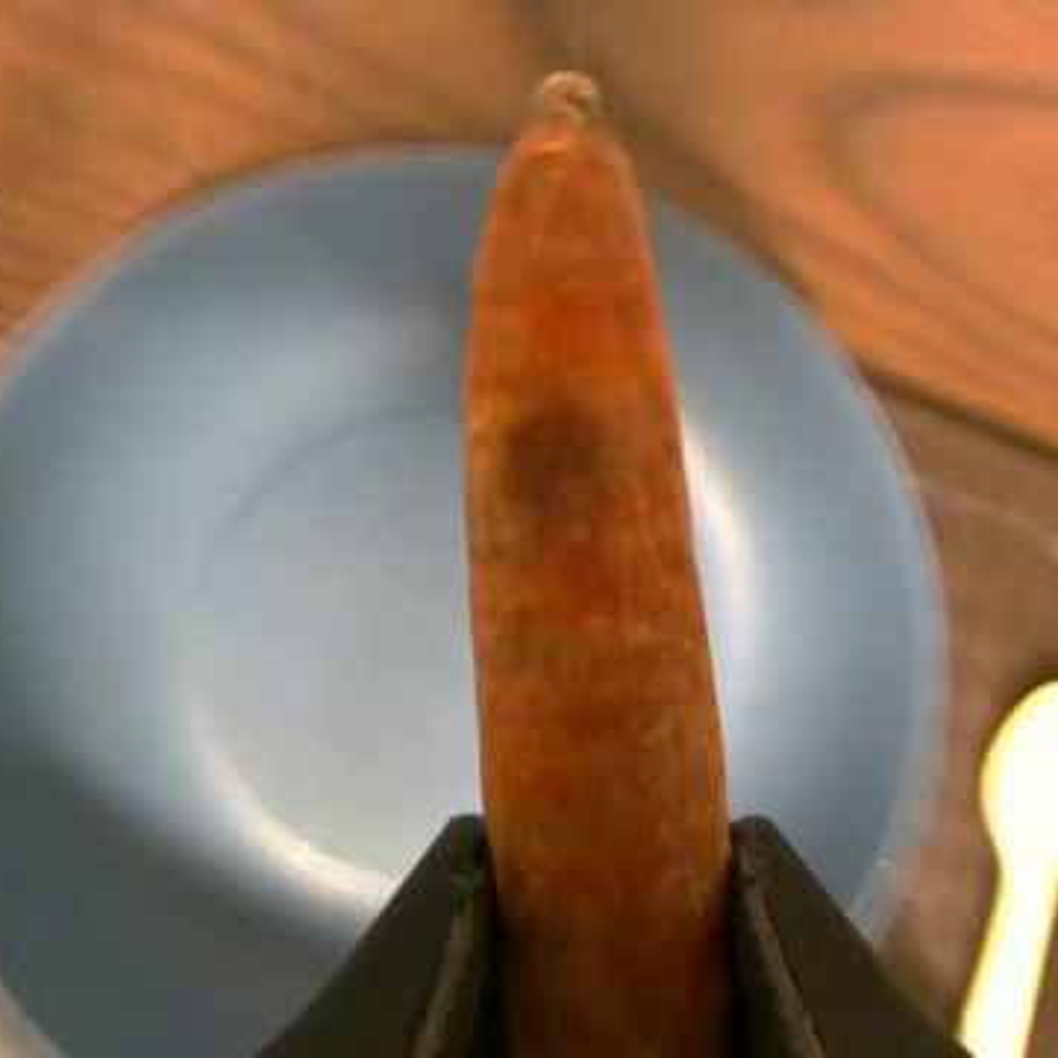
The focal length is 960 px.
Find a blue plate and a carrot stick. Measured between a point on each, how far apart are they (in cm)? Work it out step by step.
Blue plate: pixel (189, 689), depth ~ 20.6 cm
Carrot stick: pixel (601, 721), depth ~ 8.3 cm
Difference across the image ~ 9.1 cm
Depth difference = 20.6 - 8.3 = 12.3 cm
Straight-line distance = sqrt(difference across the image**2 + depth difference**2) = sqrt(9.1**2 + 12.3**2) = 15.3 cm
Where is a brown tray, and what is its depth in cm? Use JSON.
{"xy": [1044, 559], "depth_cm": 28.5}
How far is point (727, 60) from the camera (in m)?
0.258
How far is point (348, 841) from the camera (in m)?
0.218
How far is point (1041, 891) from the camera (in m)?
0.276
